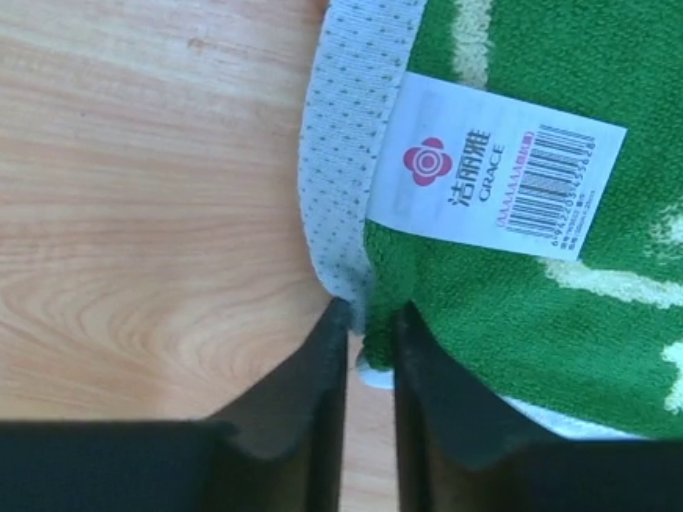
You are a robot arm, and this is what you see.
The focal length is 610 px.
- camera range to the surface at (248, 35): 11.7cm
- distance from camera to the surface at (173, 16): 11.5cm
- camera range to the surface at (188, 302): 15.3cm
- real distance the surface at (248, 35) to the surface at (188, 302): 6.8cm
